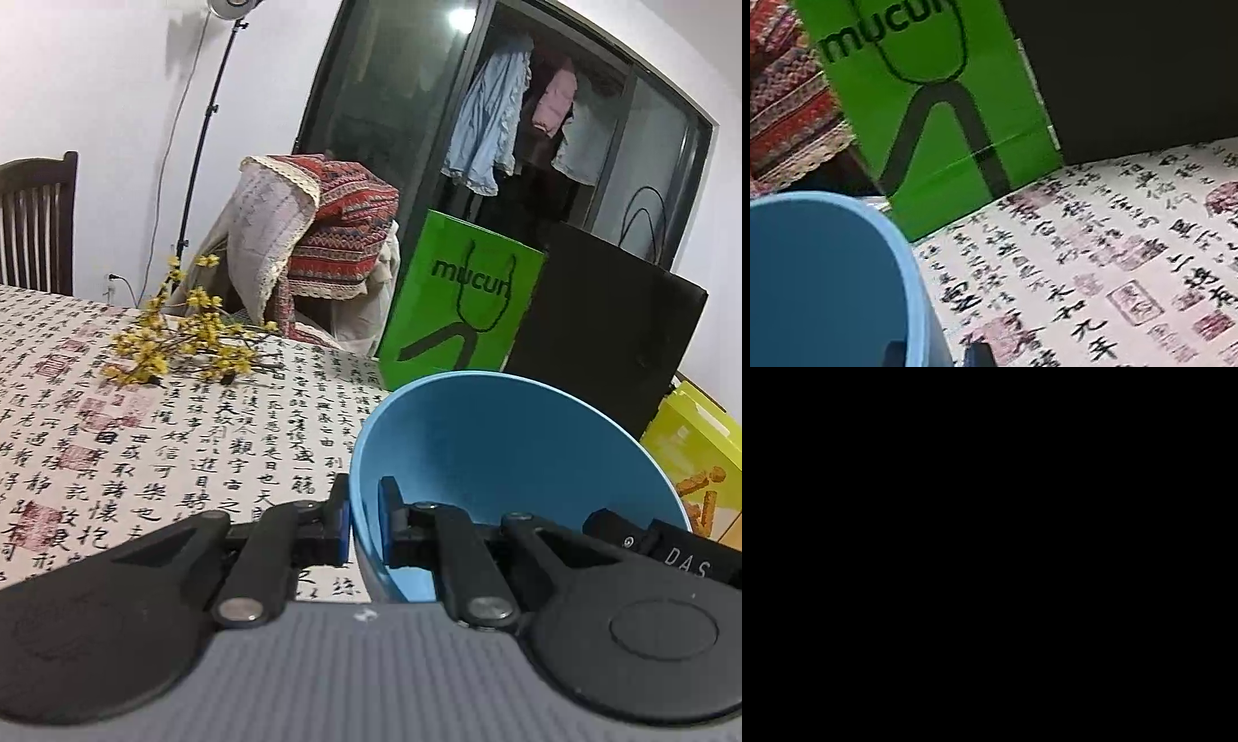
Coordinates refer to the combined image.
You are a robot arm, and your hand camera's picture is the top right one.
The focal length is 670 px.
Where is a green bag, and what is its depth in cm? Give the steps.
Pixel: (927, 74)
Opposite edges: (843, 112), (1012, 34)
Apparent size = sqrt((1012 - 843)**2 + (112 - 34)**2) = 186 px
Real size ~ 17.3 cm
Depth = focal length * real size / apparent size = 670 * 17.3 / 186 = 62.3 cm
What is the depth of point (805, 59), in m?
1.129
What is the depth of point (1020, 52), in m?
0.615
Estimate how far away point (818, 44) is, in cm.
57.1
